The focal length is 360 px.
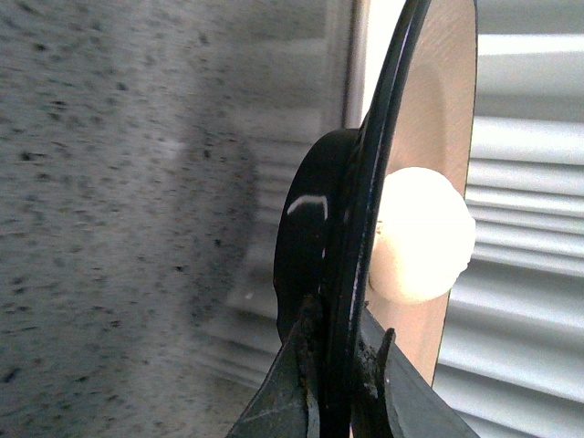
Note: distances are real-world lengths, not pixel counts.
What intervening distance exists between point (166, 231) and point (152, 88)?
41mm

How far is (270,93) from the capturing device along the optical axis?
0.166 meters

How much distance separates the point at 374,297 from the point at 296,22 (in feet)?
0.464

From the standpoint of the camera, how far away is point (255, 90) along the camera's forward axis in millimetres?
152

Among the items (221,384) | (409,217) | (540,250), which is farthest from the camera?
(540,250)

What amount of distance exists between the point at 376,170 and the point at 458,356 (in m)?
0.617

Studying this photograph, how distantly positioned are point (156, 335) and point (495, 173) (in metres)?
0.518

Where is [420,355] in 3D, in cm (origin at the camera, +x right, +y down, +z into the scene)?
(7.4, 7.7, 21.0)

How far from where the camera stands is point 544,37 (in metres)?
0.460

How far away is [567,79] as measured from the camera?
1.510 ft

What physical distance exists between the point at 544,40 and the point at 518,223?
9.28 inches

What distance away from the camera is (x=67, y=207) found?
0.261 feet

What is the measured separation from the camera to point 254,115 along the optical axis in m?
0.153

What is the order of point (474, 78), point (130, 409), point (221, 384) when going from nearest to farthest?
point (130, 409) < point (221, 384) < point (474, 78)

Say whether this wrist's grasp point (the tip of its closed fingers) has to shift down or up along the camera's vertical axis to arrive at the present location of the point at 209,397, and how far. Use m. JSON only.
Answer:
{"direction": "down", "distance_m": 0.049}

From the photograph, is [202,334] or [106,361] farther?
[202,334]

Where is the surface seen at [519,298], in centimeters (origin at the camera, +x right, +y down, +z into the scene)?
(33.2, 11.0, 52.7)

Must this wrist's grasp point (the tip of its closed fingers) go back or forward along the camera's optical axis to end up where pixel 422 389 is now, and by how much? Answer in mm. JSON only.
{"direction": "back", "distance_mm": 35}

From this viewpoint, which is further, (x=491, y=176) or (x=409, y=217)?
(x=491, y=176)

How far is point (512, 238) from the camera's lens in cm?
50.7

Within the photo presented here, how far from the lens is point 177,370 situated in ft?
0.415

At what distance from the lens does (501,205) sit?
505mm

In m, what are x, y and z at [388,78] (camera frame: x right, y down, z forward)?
(0.018, -0.027, 0.068)

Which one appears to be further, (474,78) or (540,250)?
(540,250)

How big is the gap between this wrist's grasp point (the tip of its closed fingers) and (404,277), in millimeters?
48

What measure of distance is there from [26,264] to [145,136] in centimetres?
4.3

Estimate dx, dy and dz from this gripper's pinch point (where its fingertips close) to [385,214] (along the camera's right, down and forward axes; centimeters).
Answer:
(2.6, -2.6, 3.1)
